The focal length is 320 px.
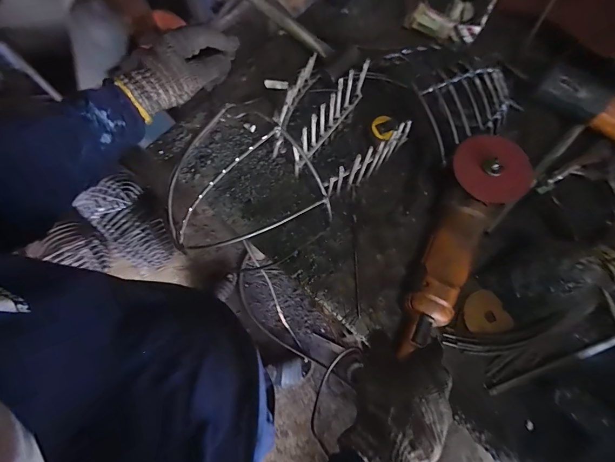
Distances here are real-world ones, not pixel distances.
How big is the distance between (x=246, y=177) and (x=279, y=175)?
50 mm

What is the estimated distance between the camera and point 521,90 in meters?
0.55

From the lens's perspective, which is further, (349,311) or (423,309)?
(349,311)

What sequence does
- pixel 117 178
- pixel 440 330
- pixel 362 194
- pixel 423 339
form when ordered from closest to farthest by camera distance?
pixel 423 339 → pixel 440 330 → pixel 362 194 → pixel 117 178

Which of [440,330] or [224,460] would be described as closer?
[224,460]

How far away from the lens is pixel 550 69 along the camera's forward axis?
51.6 centimetres

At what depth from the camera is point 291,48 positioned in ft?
1.82

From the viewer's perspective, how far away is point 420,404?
0.33 m

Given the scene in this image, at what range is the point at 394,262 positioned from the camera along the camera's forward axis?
48.0 cm

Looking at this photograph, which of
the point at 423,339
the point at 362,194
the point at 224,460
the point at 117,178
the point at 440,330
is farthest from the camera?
the point at 117,178

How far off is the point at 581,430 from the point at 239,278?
1108mm

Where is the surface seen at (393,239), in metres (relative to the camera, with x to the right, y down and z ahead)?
(0.131, 0.014, 0.490)

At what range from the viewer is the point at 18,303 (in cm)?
20.4

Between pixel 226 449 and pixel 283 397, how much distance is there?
1018 millimetres

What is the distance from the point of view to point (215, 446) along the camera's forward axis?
27.5cm

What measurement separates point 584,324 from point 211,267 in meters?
1.19

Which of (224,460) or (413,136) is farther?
(413,136)

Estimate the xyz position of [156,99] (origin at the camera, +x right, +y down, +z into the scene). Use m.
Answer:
(-0.197, -0.171, 0.421)

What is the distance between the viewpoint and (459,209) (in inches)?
16.92

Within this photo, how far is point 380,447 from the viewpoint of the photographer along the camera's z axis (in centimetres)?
30.3

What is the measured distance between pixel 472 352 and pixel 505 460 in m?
0.13

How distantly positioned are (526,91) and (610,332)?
15.39 inches

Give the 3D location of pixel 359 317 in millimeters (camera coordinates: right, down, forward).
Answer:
(72, 121, 448)
